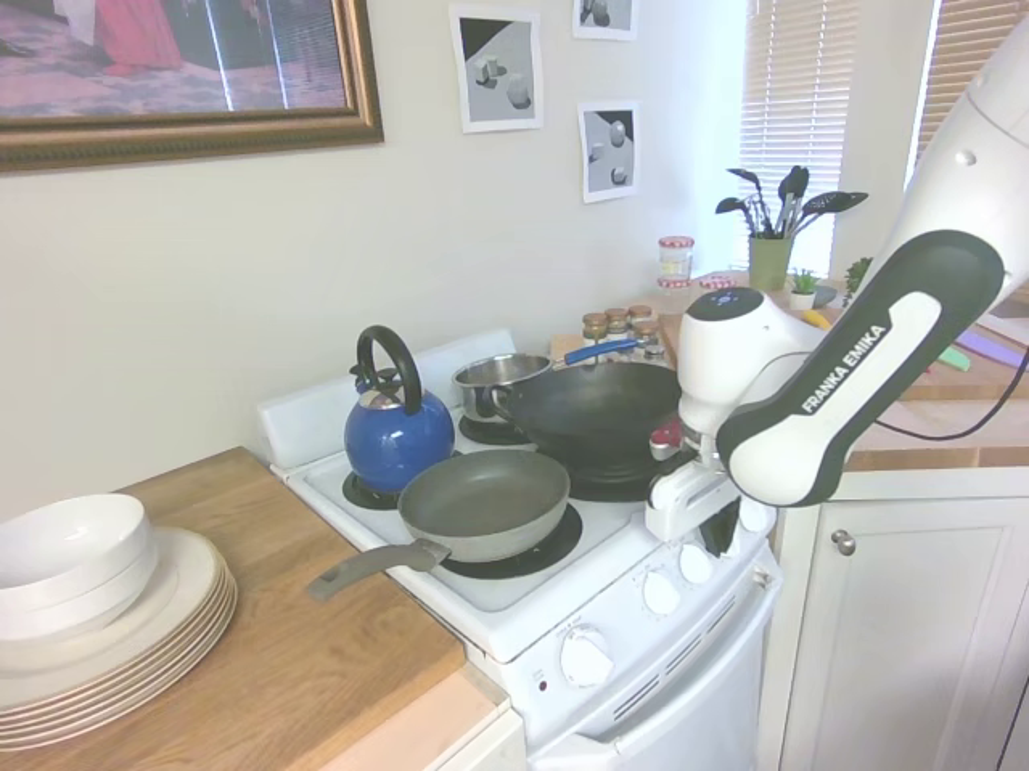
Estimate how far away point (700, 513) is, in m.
0.679
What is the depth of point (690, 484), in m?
0.646
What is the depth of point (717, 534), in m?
0.735
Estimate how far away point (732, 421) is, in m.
0.515
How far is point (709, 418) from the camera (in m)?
0.615
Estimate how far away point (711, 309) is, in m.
0.572
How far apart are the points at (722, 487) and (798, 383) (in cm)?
25.0
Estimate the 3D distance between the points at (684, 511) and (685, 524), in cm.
2.0
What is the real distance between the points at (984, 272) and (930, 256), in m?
0.030
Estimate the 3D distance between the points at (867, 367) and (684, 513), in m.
0.285
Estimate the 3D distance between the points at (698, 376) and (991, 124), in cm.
28.8
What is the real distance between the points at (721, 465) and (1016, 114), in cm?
37.8
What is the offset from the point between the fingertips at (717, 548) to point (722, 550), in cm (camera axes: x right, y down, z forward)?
0.1, -0.2, -1.6
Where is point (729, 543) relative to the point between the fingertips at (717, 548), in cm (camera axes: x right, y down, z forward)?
0.9, -0.9, -1.4
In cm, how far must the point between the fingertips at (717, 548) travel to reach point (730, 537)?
2.8
